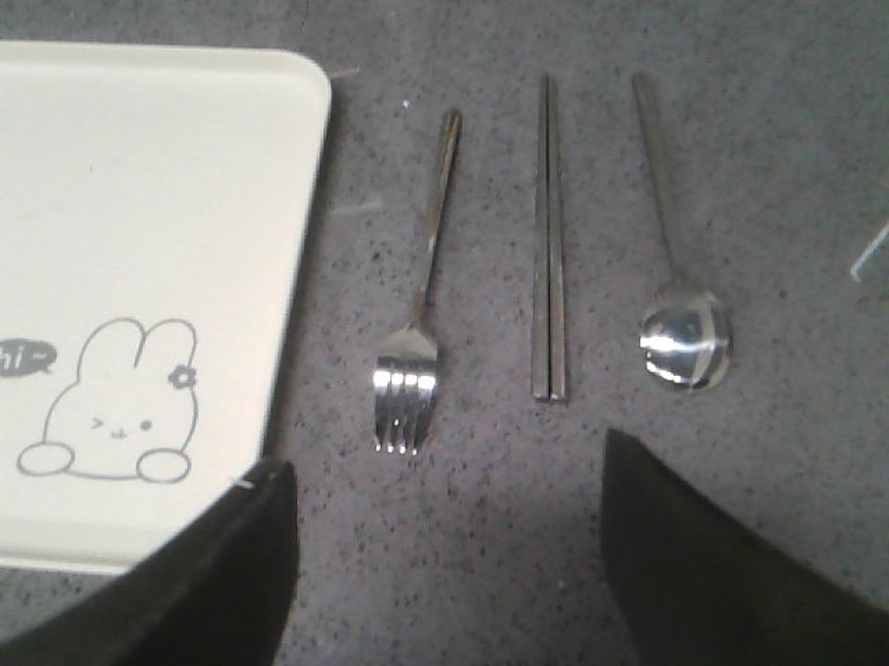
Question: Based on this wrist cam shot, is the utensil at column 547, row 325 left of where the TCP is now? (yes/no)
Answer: no

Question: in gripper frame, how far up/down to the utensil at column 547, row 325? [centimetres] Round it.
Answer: 4 cm down

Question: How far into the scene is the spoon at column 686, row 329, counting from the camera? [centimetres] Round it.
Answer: 29 cm

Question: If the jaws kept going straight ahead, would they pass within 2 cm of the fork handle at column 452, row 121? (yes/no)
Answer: no

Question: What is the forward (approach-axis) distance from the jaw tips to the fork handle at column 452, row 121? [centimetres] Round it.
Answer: 27 cm

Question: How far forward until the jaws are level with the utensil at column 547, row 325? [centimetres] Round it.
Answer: 17 cm

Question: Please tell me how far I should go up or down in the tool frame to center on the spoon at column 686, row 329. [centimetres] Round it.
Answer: 4 cm down

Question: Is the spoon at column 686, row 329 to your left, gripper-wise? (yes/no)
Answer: no

